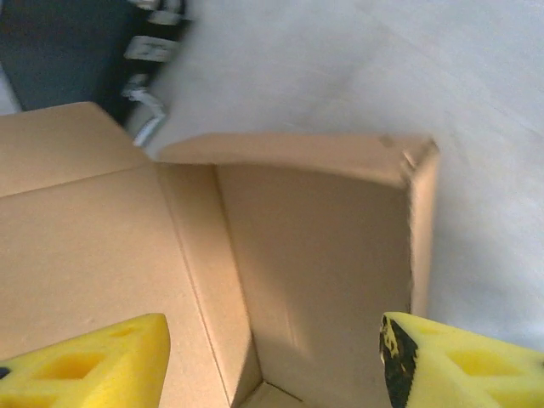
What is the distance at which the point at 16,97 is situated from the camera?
43.2 centimetres

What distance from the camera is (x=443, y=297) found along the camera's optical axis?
0.764 feet

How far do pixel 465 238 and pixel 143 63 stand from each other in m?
0.309

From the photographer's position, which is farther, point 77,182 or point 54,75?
point 54,75

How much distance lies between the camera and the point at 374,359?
251 mm

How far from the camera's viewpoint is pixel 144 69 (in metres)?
0.324

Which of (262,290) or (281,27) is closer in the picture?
(281,27)

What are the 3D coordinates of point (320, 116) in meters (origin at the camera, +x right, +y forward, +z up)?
(0.041, 0.256, 0.069)

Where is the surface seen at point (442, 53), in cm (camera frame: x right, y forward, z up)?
(10.5, 20.0, 9.2)

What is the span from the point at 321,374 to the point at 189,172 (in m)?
0.209

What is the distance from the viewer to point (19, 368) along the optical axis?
6.5 cm

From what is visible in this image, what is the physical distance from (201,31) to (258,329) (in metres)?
0.287

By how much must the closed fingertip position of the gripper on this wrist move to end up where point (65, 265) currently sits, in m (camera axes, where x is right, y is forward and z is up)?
(-0.129, 0.115, -0.003)

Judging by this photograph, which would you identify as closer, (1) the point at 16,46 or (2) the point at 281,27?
(2) the point at 281,27

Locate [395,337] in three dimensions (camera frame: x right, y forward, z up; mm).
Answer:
(32, 82, -33)

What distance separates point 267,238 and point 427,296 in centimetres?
12.5

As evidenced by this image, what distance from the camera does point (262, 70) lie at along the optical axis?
27.8 centimetres

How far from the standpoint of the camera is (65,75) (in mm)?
345

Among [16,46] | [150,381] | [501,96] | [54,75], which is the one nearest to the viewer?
[150,381]

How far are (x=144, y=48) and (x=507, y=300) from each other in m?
0.341

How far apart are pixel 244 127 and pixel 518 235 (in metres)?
0.220

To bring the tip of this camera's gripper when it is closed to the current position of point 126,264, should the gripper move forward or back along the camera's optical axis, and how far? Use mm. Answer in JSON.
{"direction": "forward", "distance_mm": 139}

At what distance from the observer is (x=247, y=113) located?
11.72 inches

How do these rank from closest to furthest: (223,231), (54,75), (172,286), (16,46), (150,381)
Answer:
(150,381)
(172,286)
(223,231)
(54,75)
(16,46)

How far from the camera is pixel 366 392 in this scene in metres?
0.267

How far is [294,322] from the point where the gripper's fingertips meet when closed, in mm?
211

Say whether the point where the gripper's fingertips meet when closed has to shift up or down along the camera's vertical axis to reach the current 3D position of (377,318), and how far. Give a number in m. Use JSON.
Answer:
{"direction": "down", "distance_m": 0.046}
